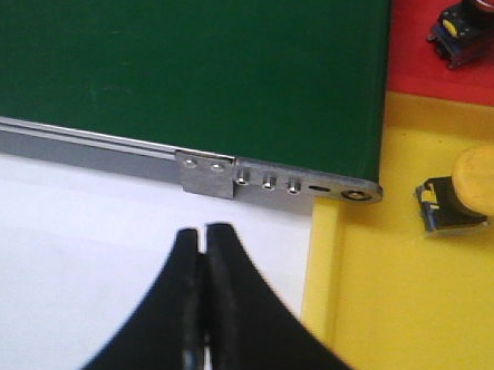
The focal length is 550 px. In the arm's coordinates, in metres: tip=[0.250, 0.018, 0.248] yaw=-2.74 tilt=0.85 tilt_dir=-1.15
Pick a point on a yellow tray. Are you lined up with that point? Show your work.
Yellow tray: pixel (447, 317)
Spot straight below the gripper: (226, 363)
Gap right in the picture: about 0.130 m
Gap up in the picture: about 0.023 m
Picture right, in the arm's axes = (cos(yaw), sin(yaw)) = (cos(-2.74), sin(-2.74)) = (-0.920, -0.391)
Picture up, in the arm's axes = (-sin(yaw), cos(yaw)) = (0.391, -0.920)
Move = gap right * picture right + gap up * picture up = 0.130 * (-0.920, -0.391) + 0.023 * (0.391, -0.920) = (-0.111, -0.072) m
New position = tip + move = (0.250, 0.018) + (-0.111, -0.072) = (0.139, -0.054) m
Distance to move = sqrt((-0.111)^2 + (-0.072)^2) = 0.132 m
Lined up (within 0.02 m)? 0.132 >= 0.02, so no
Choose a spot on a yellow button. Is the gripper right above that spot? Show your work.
Yellow button: pixel (490, 179)
Spot straight below the gripper: (226, 363)
Gap right in the picture: about 0.137 m
Gap up in the picture: about 0.077 m
Picture right, in the arm's axes = (cos(yaw), sin(yaw)) = (cos(-2.74), sin(-2.74)) = (-0.920, -0.391)
Picture up, in the arm's axes = (-sin(yaw), cos(yaw)) = (0.391, -0.920)
Move = gap right * picture right + gap up * picture up = 0.137 * (-0.920, -0.391) + 0.077 * (0.391, -0.920) = (-0.096, -0.124) m
New position = tip + move = (0.250, 0.018) + (-0.096, -0.124) = (0.154, -0.106) m
Distance to move = sqrt((-0.096)^2 + (-0.124)^2) = 0.157 m
Lined up (within 0.02 m)? 0.157 >= 0.02, so no
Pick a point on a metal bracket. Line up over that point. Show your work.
Metal bracket: pixel (205, 172)
Spot straight below the gripper: (226, 363)
Gap right in the picture: about -0.008 m
Gap up in the picture: about 0.098 m
Picture right, in the arm's axes = (cos(yaw), sin(yaw)) = (cos(-2.74), sin(-2.74)) = (-0.920, -0.391)
Picture up, in the arm's axes = (-sin(yaw), cos(yaw)) = (0.391, -0.920)
Move = gap right * picture right + gap up * picture up = -0.008 * (-0.920, -0.391) + 0.098 * (0.391, -0.920) = (0.046, -0.087) m
New position = tip + move = (0.250, 0.018) + (0.046, -0.087) = (0.296, -0.069) m
Distance to move = sqrt(0.046^2 + (-0.087)^2) = 0.098 m
Lined up already (within 0.02 m)? 0.098 >= 0.02, so no
